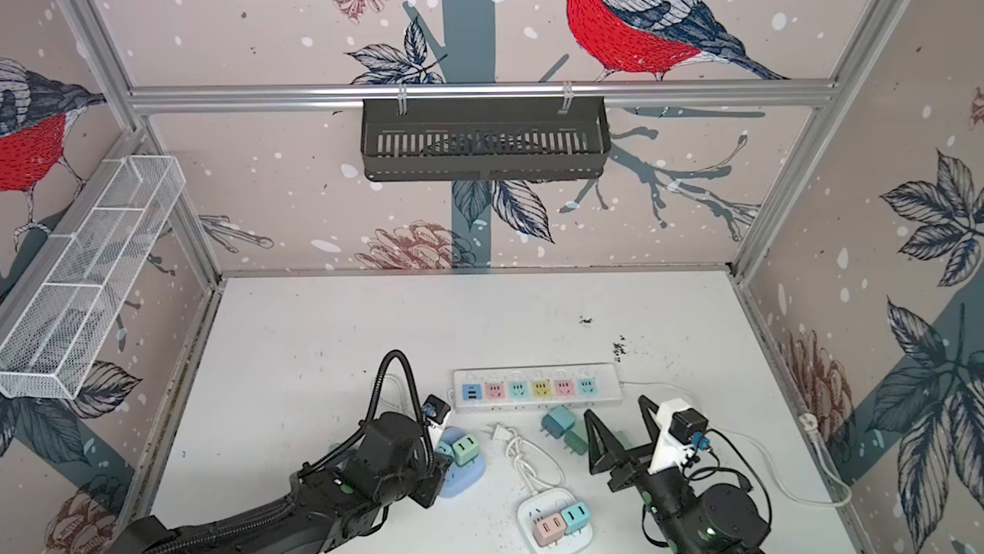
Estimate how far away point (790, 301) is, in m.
1.104
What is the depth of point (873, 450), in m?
0.883
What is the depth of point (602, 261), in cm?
127.1
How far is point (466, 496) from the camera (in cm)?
90.4
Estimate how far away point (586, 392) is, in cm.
100.2
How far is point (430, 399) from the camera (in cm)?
77.8
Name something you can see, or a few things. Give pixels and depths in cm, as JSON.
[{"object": "pink charger plug", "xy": [550, 530], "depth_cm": 79.9}, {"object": "dark teal charger plug", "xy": [558, 422], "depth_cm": 96.4}]
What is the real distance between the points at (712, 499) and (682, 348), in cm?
57.0
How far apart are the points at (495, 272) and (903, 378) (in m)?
0.758
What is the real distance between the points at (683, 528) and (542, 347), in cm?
52.3
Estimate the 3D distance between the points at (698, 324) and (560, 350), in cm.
30.0
